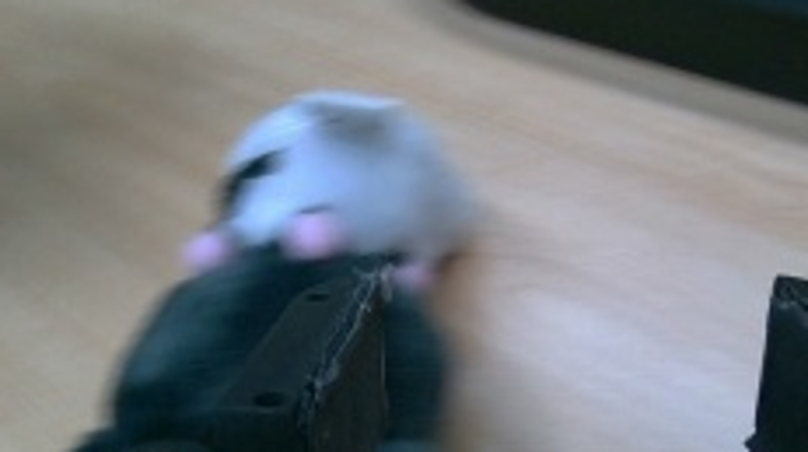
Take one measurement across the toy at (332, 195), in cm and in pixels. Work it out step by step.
Actual size: about 3.7 cm
Edges: (327, 252), (342, 92)
Size in the image = sqrt((342 - 327)^2 + (252 - 92)^2) = 161 px
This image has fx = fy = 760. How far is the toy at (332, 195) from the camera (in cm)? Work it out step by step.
Distance from the camera = focal length * actual size / size in the image = 760 * 3.7 / 161 = 17.5 cm
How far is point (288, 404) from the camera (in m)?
0.070
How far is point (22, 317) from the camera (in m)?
0.225
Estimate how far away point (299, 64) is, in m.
0.274
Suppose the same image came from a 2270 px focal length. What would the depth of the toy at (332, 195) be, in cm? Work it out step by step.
Distance from the camera = focal length * actual size / size in the image = 2270 * 3.7 / 161 = 52.2 cm
